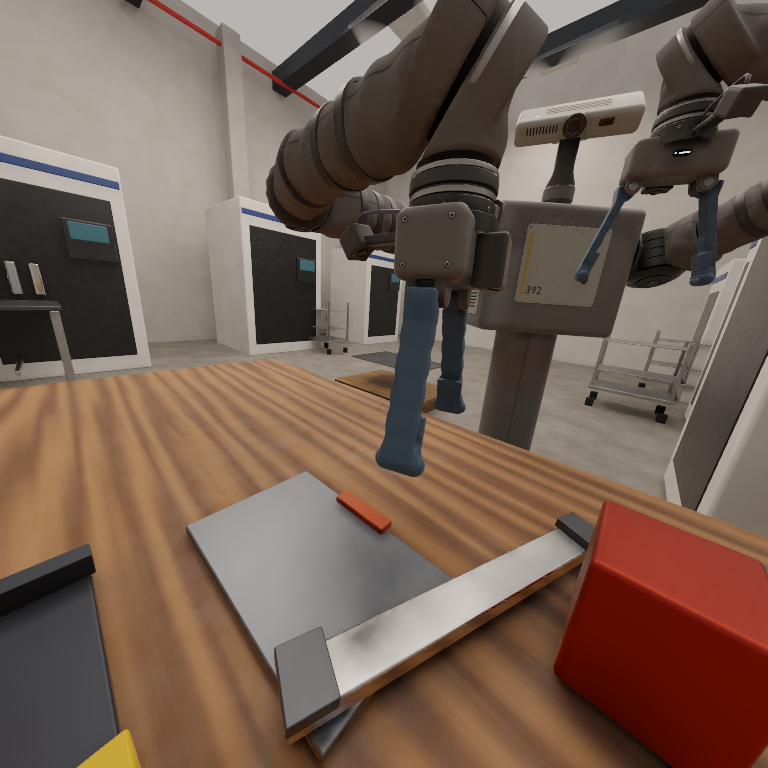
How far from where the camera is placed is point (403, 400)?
19.1cm

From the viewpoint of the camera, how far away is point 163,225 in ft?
16.69

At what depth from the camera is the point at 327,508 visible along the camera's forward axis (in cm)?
32.0

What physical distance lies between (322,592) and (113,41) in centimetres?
757.0

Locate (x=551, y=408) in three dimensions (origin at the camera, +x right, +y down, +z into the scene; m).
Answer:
(1.920, 0.281, 3.304)

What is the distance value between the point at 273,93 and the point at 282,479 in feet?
27.66

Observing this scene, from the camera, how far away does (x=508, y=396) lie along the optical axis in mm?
763

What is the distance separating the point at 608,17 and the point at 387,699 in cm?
738.9

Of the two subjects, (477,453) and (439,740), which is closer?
(439,740)

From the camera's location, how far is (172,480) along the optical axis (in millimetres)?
362

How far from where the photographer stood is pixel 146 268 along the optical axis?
16.580 ft

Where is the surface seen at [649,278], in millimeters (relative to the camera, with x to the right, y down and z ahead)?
(608, -242, 660)

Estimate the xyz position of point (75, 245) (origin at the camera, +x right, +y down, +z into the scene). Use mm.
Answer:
(-3240, -1454, 3026)

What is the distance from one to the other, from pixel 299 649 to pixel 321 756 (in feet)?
0.15

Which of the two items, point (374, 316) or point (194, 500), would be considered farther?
point (374, 316)

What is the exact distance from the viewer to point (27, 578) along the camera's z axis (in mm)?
200

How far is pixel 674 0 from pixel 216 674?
23.831ft

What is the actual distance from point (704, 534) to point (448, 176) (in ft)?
1.56

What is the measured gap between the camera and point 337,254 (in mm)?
6729

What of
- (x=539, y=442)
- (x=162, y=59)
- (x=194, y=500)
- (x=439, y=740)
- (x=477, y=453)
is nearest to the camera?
(x=439, y=740)

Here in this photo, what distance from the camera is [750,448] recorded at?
1040 mm

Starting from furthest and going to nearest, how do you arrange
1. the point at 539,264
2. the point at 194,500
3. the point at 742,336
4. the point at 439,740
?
the point at 742,336 → the point at 539,264 → the point at 194,500 → the point at 439,740
